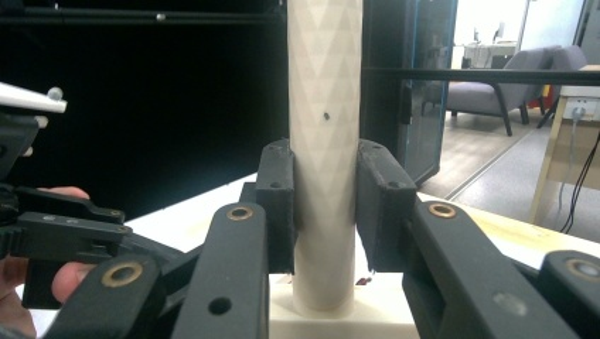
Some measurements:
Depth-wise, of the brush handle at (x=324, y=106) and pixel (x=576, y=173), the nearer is the brush handle at (x=324, y=106).
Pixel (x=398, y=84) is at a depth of 1.47 meters.
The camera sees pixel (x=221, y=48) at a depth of 1.14 meters.
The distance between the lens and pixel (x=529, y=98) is 3.08 meters.
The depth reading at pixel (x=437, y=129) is 1.95 meters.
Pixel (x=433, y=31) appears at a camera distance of 1.62 meters.
